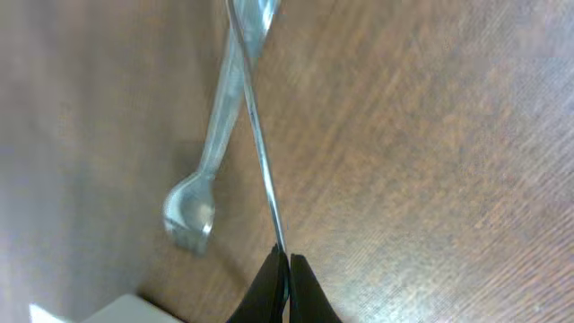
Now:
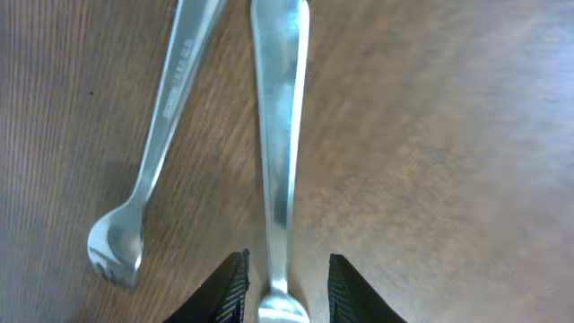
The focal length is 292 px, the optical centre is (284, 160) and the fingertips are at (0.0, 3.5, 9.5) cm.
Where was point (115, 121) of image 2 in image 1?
[184, 102]
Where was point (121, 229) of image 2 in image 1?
[192, 198]
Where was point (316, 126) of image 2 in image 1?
[366, 99]
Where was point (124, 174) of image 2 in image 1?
[192, 149]
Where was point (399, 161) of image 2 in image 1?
[447, 127]
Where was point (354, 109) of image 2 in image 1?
[403, 81]
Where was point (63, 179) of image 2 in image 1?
[140, 157]
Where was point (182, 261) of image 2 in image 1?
[243, 227]
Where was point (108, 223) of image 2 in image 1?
[179, 194]
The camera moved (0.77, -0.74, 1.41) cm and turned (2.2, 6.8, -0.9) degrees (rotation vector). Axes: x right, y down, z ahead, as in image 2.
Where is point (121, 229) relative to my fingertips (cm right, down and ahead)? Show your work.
Same point in image 1: (192, 198)
Lens distortion: small
With the camera's turn undone = (192, 198) rotated by (-2.2, -6.8, 0.9) degrees = (151, 210)
Shift in x = 151 - 121 = 30 px
Pixels from centre = 151 - 284 = -133 px
Depth = (focal length × move right - pixels from centre × move ahead) / shift = (292 × 0.77 - (-133) × 1.41) / 30 = (224.84 - (-187.53)) / 30 = 412.37 / 30 = 13.7 cm
Right of the camera = (x - centre x) × depth / focal length = (121 - 284) × 13.7 / 292 = -7.6 cm
Down from the camera = (y - centre y) × depth / focal length = (229 - 160) × 13.7 / 292 = 3.2 cm
Offset = (right, down, depth) - fingertips = (-7.6, 3.2, 13.7) - (0.0, 3.5, 9.5) = (-7.6, -0.3, 4.2) cm
Would the fingertips close on that exact spot? no
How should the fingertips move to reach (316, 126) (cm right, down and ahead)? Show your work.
Same point in image 1: (366, 99)
Lens distortion: small
With the camera's turn undone = (366, 99) rotated by (-2.2, -6.8, 0.9) degrees = (330, 113)
Shift in x = 330 - 316 = 14 px
Pixels from centre = 330 - 284 = 46 px
Depth = (focal length × move right - pixels from centre × move ahead) / shift = (292 × 0.77 - 46 × 1.41) / 14 = (224.84 - 64.86) / 14 = 159.98 / 14 = 11.4 cm
Right of the camera = (x - centre x) × depth / focal length = (316 - 284) × 11.4 / 292 = 1.2 cm
Down from the camera = (y - centre y) × depth / focal length = (126 - 160) × 11.4 / 292 = -1.3 cm
Offset = (right, down, depth) - fingertips = (1.2, -1.3, 11.4) - (0.0, 3.5, 9.5) = (1.2, -4.8, 1.9) cm
Would the fingertips close on that exact spot? no
